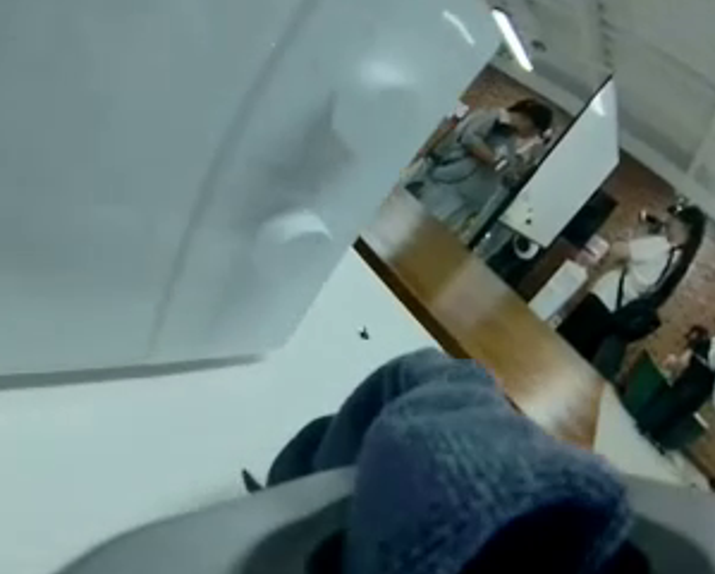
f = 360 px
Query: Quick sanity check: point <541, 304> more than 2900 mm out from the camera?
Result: yes
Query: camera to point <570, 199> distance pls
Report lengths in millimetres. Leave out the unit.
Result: 2005
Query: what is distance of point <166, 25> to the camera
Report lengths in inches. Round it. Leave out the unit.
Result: 4
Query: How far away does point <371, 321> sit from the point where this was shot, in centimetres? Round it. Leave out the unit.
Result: 41
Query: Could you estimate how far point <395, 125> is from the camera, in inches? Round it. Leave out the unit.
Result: 7
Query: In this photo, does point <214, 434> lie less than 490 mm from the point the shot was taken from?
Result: yes
